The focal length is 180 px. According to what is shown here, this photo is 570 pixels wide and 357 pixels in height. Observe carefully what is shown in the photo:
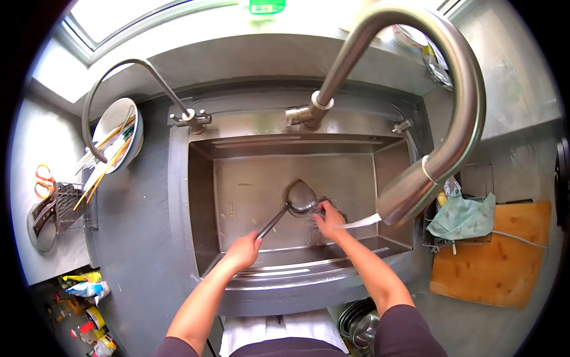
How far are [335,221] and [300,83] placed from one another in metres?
0.39

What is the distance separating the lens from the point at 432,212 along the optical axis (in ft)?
1.33

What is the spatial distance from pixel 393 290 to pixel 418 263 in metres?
0.30

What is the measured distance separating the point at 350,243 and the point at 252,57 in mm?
505

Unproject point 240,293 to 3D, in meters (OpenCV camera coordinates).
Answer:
(-0.133, 0.281, 0.403)

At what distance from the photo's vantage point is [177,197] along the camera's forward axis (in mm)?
387

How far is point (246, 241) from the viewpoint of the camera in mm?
411

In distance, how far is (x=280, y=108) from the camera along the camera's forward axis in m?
0.44

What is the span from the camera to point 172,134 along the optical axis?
39.2cm

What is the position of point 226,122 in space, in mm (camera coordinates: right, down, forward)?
(-176, -169, 454)

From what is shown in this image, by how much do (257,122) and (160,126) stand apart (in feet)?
0.92

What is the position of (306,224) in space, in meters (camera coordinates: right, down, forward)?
(0.054, 0.139, 0.634)

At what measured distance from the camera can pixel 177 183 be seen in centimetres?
38.7

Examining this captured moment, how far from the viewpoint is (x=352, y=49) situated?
17.0 centimetres

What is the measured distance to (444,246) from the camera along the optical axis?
0.42 metres

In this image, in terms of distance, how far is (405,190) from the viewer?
0.15 m

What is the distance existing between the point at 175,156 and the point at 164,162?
0.04 meters
